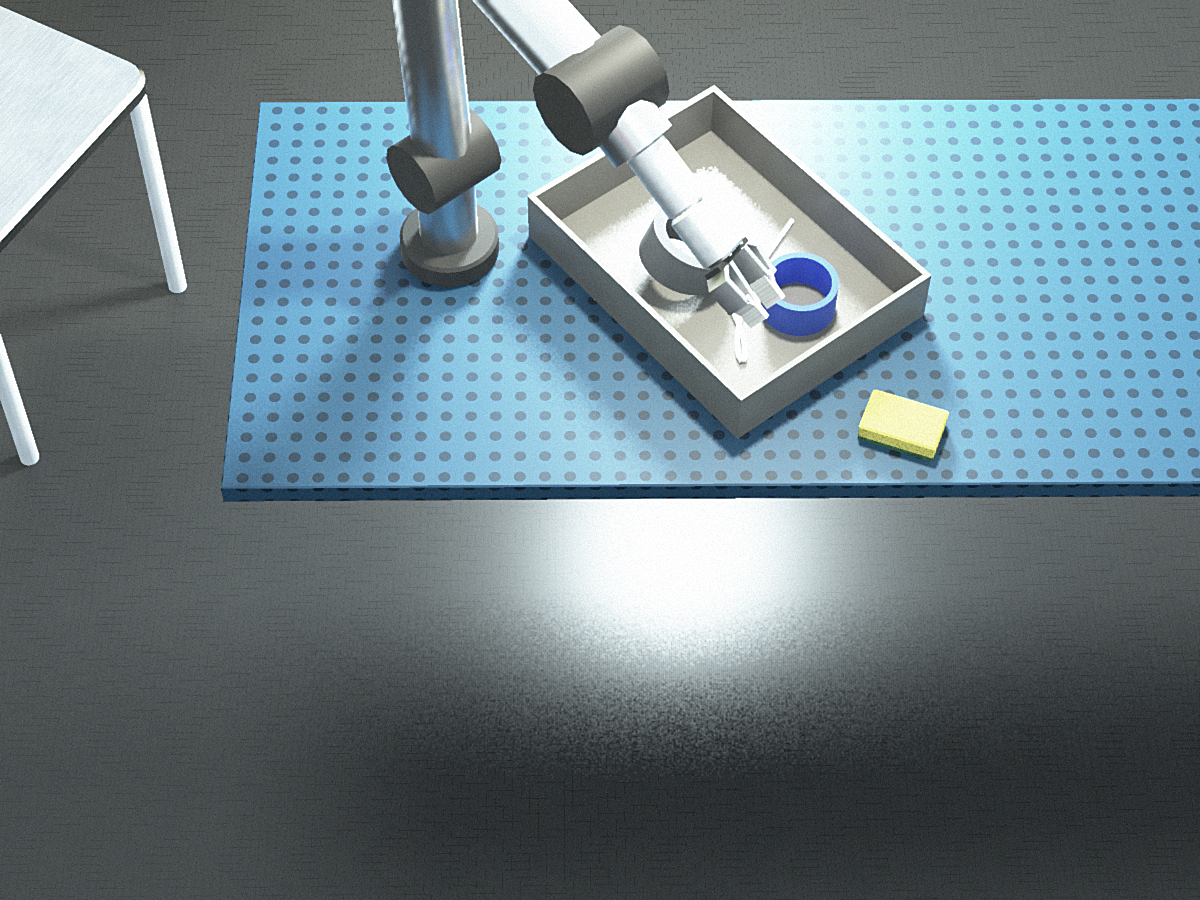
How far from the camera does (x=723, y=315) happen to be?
288.8 centimetres

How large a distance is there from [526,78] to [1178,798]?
5.330 ft

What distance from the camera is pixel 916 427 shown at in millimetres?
2762

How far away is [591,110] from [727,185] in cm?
71.4

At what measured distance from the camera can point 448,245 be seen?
113.64 inches

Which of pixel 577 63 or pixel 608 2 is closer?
pixel 577 63

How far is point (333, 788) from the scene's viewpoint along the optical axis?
10.555 ft

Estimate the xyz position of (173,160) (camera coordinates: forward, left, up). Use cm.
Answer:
(388.4, 69.8, 47.4)

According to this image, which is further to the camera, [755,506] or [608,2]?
[608,2]

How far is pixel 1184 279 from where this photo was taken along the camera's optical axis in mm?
2929

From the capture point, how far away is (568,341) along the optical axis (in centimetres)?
286.7

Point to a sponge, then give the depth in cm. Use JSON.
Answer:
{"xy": [902, 425], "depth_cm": 276.4}

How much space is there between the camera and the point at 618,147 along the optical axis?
235.4 centimetres

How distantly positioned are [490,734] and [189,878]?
448 millimetres

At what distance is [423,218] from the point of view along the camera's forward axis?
286.6cm

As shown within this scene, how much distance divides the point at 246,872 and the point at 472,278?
33.99 inches

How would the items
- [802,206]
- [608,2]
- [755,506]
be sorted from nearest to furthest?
[802,206], [755,506], [608,2]

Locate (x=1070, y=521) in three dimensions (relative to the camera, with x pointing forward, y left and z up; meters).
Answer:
(3.479, -0.690, -0.105)
